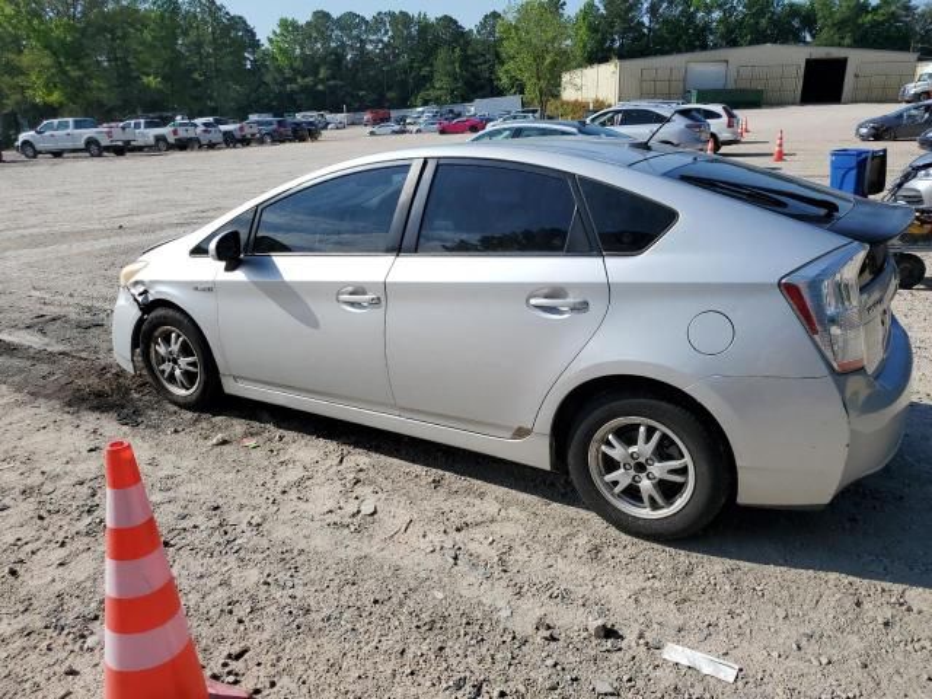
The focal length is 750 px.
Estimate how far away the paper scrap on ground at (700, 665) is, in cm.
260.0
